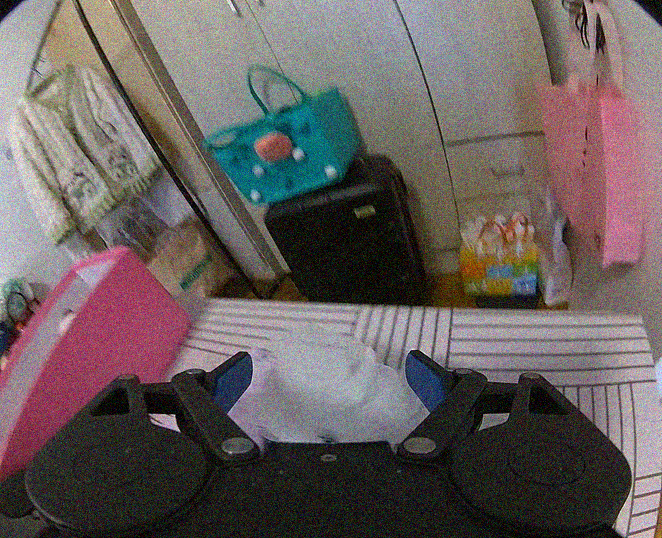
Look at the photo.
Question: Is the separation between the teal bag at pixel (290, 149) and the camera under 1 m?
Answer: yes

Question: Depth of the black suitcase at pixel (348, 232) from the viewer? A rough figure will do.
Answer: 0.76 m

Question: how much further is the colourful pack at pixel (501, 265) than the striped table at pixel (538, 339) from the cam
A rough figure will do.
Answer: 0.65 m

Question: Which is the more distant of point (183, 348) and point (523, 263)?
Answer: point (523, 263)

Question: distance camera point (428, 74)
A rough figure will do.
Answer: 0.61 m

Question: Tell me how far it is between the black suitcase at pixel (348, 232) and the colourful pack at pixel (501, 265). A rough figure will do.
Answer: 0.47 m

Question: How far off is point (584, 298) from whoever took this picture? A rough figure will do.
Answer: 0.63 m

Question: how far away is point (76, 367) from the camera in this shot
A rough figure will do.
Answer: 0.18 m

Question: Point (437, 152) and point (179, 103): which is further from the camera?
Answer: point (179, 103)

